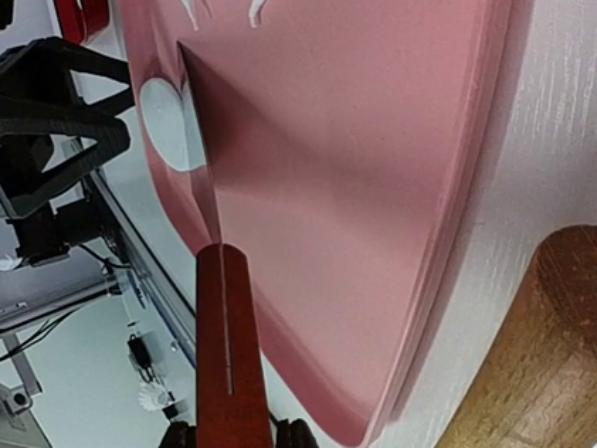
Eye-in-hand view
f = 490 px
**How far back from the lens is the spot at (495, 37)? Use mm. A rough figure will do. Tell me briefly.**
79 millimeters or so.

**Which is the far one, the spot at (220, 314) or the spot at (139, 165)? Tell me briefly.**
The spot at (139, 165).

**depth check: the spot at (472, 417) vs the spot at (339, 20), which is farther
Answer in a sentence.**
The spot at (339, 20) sits farther back.

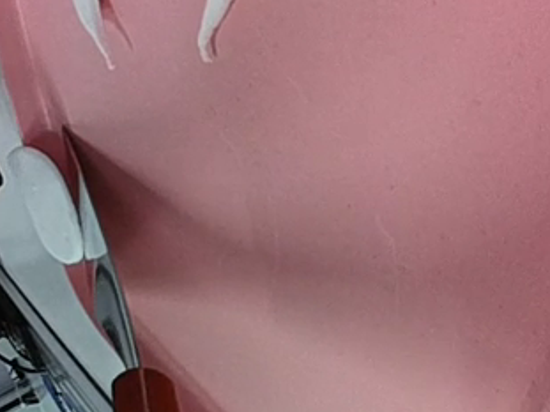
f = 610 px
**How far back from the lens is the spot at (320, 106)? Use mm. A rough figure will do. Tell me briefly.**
104 millimeters or so.

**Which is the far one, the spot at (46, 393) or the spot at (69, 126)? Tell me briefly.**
The spot at (46, 393).

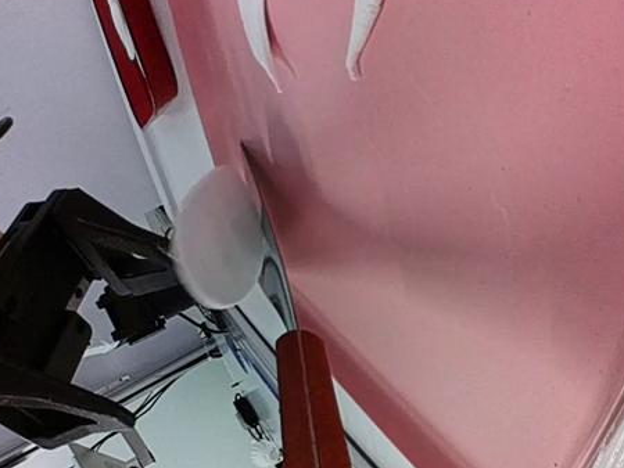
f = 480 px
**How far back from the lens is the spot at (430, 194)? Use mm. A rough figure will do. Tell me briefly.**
115 millimeters or so.

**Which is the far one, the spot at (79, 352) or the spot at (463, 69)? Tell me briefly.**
The spot at (79, 352).

